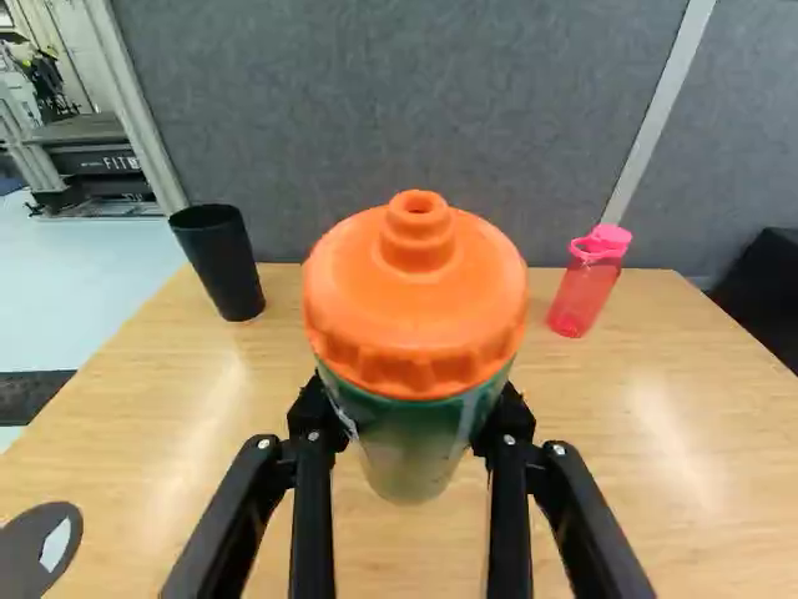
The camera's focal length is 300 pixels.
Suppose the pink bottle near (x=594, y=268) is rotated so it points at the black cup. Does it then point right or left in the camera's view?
Left
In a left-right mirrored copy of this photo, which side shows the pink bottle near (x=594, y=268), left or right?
Left
